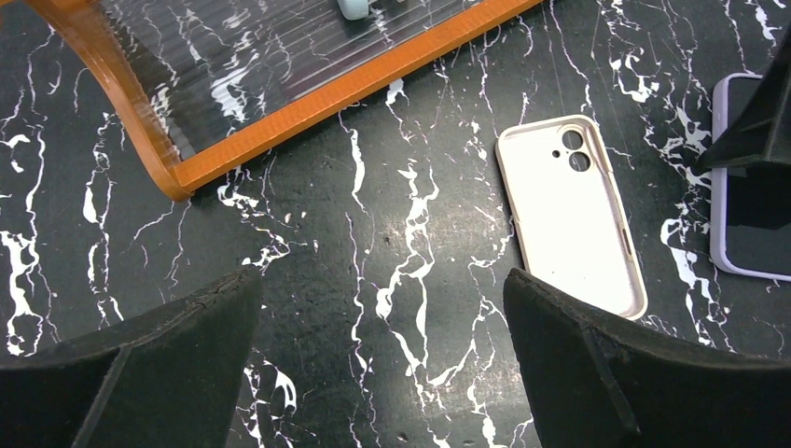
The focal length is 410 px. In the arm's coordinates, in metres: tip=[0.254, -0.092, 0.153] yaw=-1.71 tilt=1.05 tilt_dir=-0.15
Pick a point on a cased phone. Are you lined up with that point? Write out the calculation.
Cased phone: at (746, 215)
Going straight down, the gripper lands at: (380, 287)
Gap right in the image ≈ 0.259 m
Gap up in the image ≈ 0.050 m
Image right, in the arm's axes = (cos(yaw), sin(yaw)) = (cos(-1.71), sin(-1.71)) = (-0.139, -0.990)
Image up, in the arm's axes = (-sin(yaw), cos(yaw)) = (0.990, -0.139)
Move = gap right × image right + gap up × image up = 0.259 × (-0.139, -0.990) + 0.050 × (0.990, -0.139) = (0.013, -0.263) m
Goal = tip + move = (0.254, -0.092) + (0.013, -0.263) = (0.267, -0.355) m
Distance to move = √(0.013² + (-0.263)²) = 0.263 m
Lined up (within 0.02 m)? 0.263 ≥ 0.02, so no
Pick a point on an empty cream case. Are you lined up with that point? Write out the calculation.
Empty cream case: at (571, 215)
Going straight down, the gripper lands at: (380, 287)
Gap right in the image ≈ 0.137 m
Gap up in the image ≈ 0.052 m
Image right, in the arm's axes = (cos(yaw), sin(yaw)) = (cos(-1.71), sin(-1.71)) = (-0.139, -0.990)
Image up, in the arm's axes = (-sin(yaw), cos(yaw)) = (0.990, -0.139)
Move = gap right × image right + gap up × image up = 0.137 × (-0.139, -0.990) + 0.052 × (0.990, -0.139) = (0.032, -0.143) m
Goal = tip + move = (0.254, -0.092) + (0.032, -0.143) = (0.286, -0.235) m
Distance to move = √(0.032² + (-0.143)²) = 0.147 m
Lined up (within 0.02 m)? 0.147 ≥ 0.02, so no
